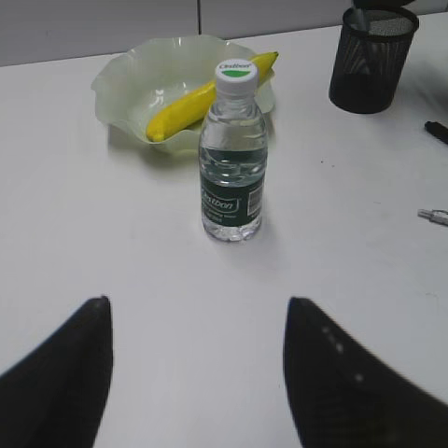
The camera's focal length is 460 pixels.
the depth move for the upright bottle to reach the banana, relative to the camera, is farther
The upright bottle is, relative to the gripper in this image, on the right.
